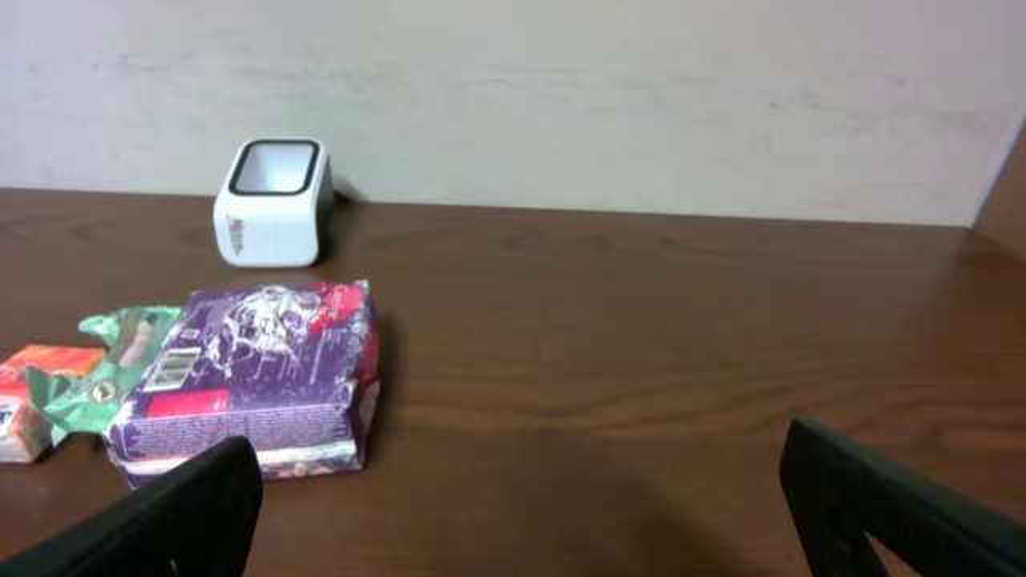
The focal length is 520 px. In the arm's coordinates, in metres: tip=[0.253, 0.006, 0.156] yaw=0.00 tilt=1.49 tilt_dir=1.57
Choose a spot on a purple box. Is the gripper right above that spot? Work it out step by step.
Purple box: pixel (262, 374)
Going straight down, the gripper lands: below the picture
Gap right in the picture ≈ -0.126 m
Gap up in the picture ≈ 0.145 m
Picture right, in the arm's axes = (cos(yaw), sin(yaw)) = (cos(0.00), sin(0.00)) = (1.000, 0.000)
Picture up, in the arm's axes = (-sin(yaw), cos(yaw)) = (0.000, 1.000)
Move = gap right × picture right + gap up × picture up = -0.126 × (1.000, 0.000) + 0.145 × (0.000, 1.000) = (-0.126, 0.145) m
New position = tip + move = (0.253, 0.006) + (-0.126, 0.145) = (0.127, 0.151) m
Distance to move = √((-0.126)² + 0.145²) = 0.192 m
Lined up (within 0.02 m)? 0.192 ≥ 0.02, so no
